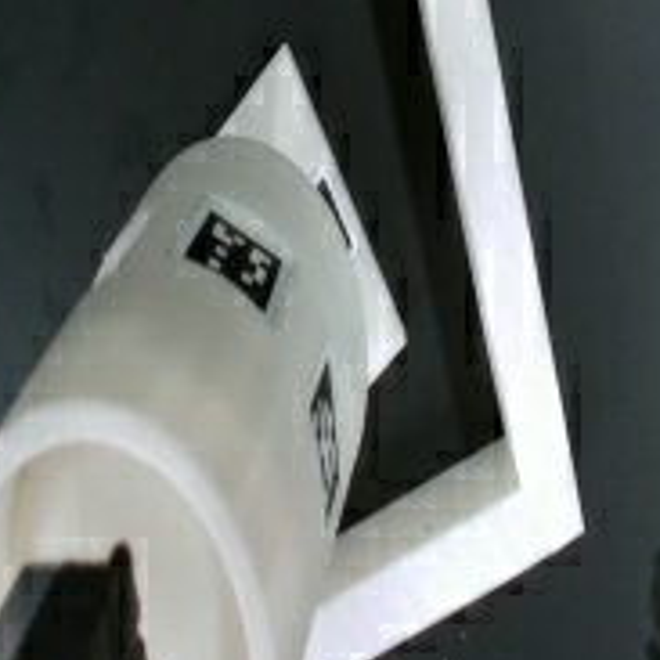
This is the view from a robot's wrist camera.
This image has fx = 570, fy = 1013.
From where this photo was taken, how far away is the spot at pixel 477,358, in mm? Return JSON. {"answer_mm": 244}
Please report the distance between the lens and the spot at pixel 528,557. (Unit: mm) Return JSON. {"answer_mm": 225}
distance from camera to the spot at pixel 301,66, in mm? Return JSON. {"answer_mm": 232}
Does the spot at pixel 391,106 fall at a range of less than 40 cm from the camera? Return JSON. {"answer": true}
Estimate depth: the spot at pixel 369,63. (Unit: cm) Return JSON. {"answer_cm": 22.9}
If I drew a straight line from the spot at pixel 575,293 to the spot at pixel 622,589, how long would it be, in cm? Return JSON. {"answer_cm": 8.2}
